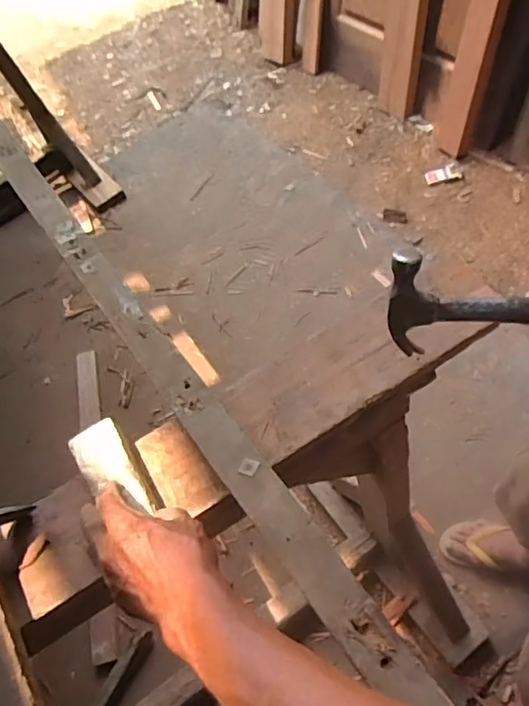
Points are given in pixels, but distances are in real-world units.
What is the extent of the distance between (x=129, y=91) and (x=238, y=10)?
584mm

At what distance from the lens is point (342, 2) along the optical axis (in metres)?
1.96

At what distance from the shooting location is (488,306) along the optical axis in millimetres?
475

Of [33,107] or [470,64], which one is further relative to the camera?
[33,107]

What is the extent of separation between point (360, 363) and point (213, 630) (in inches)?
12.60

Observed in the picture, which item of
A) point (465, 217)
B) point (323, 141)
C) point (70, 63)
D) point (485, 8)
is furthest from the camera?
point (70, 63)

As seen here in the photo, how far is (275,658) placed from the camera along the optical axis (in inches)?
13.03

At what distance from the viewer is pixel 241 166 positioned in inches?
76.59

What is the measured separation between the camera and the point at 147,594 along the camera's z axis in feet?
1.36

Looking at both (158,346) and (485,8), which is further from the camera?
(485,8)

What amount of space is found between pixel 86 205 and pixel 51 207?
1.25 metres

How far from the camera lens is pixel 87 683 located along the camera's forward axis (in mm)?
1100

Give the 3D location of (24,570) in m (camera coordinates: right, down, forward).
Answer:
(-0.218, 0.202, 0.532)

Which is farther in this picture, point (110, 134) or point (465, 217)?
point (110, 134)

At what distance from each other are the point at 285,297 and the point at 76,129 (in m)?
1.19

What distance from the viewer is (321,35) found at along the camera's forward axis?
81.91 inches

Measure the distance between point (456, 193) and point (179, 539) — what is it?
1563mm

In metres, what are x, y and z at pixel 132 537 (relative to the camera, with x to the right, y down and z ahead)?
(-0.100, 0.143, 0.438)

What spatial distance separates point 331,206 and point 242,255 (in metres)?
0.33

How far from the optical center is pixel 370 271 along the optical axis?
5.278 feet

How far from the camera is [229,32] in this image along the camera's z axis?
2.41m

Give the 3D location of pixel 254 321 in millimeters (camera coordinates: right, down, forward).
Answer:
(-19, -87, 1580)

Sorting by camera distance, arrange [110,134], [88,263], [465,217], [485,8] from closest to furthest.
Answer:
[88,263] → [485,8] → [465,217] → [110,134]
